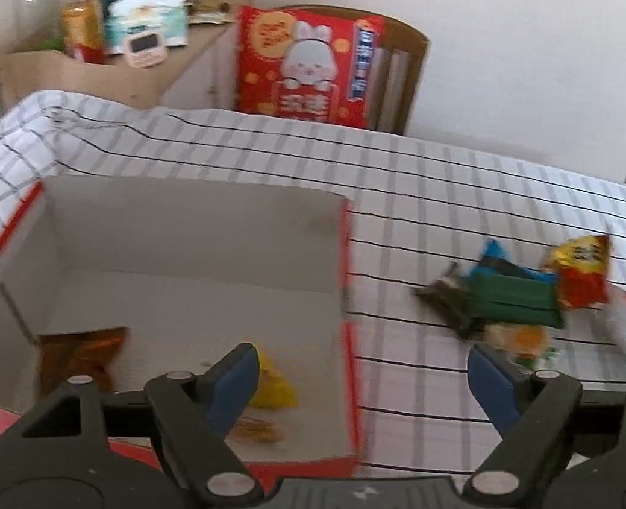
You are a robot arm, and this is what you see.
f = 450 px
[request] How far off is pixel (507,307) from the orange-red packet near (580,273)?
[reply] 8.9 centimetres
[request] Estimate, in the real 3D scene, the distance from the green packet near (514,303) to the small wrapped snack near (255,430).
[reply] 24.2 centimetres
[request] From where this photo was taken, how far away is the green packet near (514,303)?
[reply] 36.7 centimetres
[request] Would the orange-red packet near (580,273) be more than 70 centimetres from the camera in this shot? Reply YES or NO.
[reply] NO
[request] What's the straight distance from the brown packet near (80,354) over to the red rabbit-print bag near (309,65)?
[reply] 90.8 centimetres
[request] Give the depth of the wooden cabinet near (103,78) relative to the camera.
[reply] 61.9 centimetres
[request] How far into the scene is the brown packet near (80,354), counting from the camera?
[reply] 29.5 centimetres
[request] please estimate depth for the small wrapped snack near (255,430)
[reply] 30.7 centimetres
